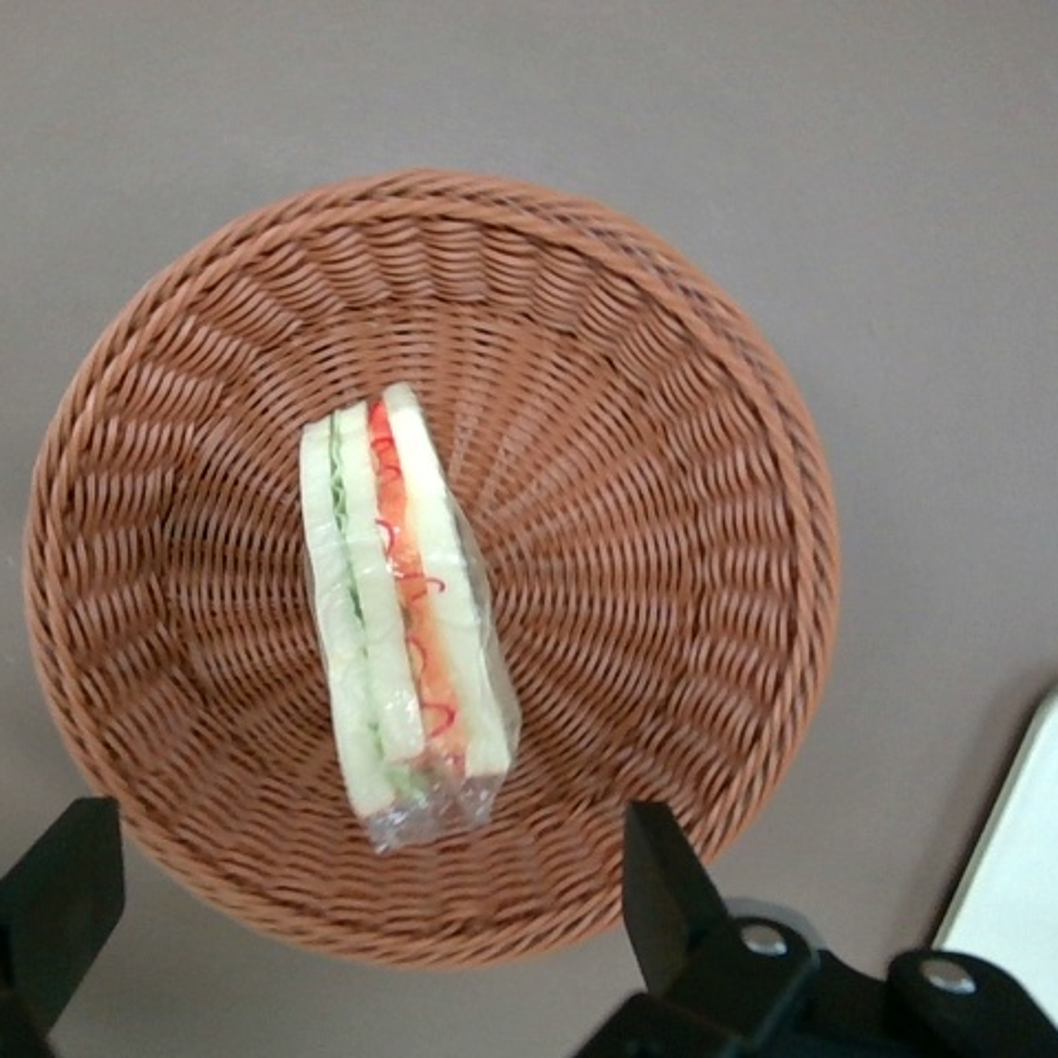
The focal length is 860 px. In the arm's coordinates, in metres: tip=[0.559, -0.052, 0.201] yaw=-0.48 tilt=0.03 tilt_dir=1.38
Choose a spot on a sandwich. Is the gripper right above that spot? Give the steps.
Sandwich: at (397, 624)
Where the gripper would land: (401, 682)
Offset right in the image ≈ -0.002 m
Offset up in the image ≈ 0.015 m
Image right, in the arm's axes = (cos(yaw), sin(yaw)) = (cos(-0.48), sin(-0.48)) = (0.887, -0.462)
Image up, in the arm's axes = (-sin(yaw), cos(yaw)) = (0.462, 0.887)
Move = offset right × image right + offset up × image up = -0.002 × (0.887, -0.462) + 0.015 × (0.462, 0.887) = (0.005, 0.014) m
New position = tip + move = (0.559, -0.052) + (0.005, 0.014) = (0.564, -0.038) m
Length of the move = √(0.005² + 0.014²) = 0.015 m
Lined up (within 0.02 m)? 0.015 < 0.02, so yes
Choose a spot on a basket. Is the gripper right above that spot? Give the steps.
Basket: at (657, 397)
Where the gripper would land: (401, 682)
Offset right in the image ≈ 0.095 m
Offset up in the image ≈ 0.083 m
Image right, in the arm's axes = (cos(yaw), sin(yaw)) = (cos(-0.48), sin(-0.48)) = (0.887, -0.462)
Image up, in the arm's axes = (-sin(yaw), cos(yaw)) = (0.462, 0.887)
Move = offset right × image right + offset up × image up = 0.095 × (0.887, -0.462) + 0.083 × (0.462, 0.887) = (0.123, 0.030) m
New position = tip + move = (0.559, -0.052) + (0.123, 0.030) = (0.682, -0.022) m
Length of the move = √(0.123² + 0.030²) = 0.127 m
Lined up (within 0.02 m)? 0.127 ≥ 0.02, so no
